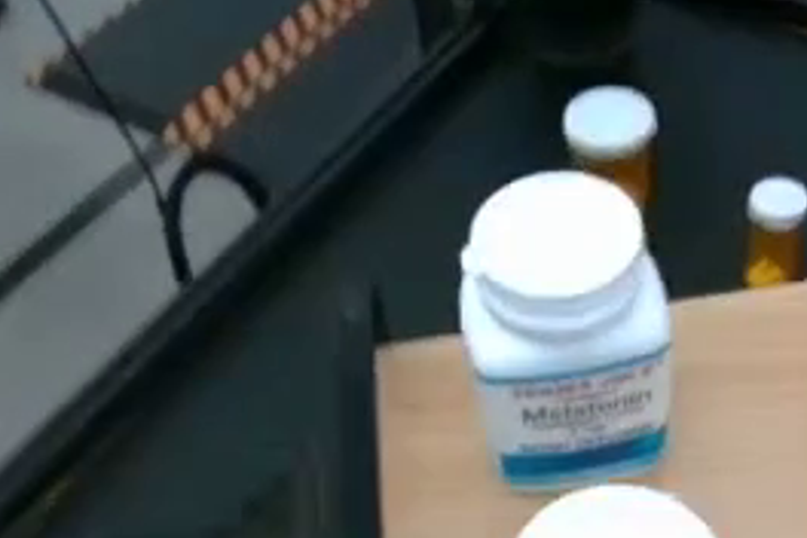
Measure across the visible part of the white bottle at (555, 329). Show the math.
True span ~ 4.7 cm
Edge pixels: (468, 349), (665, 305)
Span in the image = sqrt((665 - 468)**2 + (349 - 305)**2) = 202 px
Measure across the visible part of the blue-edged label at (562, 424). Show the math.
True span ~ 4.6 cm
Edge pixels: (489, 436), (667, 408)
Span in the image = sqrt((667 - 489)**2 + (436 - 408)**2) = 180 px
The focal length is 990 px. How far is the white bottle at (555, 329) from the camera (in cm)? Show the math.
Depth = focal length * true span / span in the image = 990 * 4.7 / 202 = 23.0 cm
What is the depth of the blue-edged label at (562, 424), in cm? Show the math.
Depth = focal length * true span / span in the image = 990 * 4.6 / 180 = 25.3 cm
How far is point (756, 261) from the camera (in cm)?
47.8
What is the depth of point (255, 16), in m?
2.16
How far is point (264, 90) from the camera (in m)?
1.92
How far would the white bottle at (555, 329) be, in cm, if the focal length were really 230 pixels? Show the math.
Depth = focal length * true span / span in the image = 230 * 4.7 / 202 = 5.4 cm
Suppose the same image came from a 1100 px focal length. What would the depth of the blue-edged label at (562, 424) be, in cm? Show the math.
Depth = focal length * true span / span in the image = 1100 * 4.6 / 180 = 28.1 cm
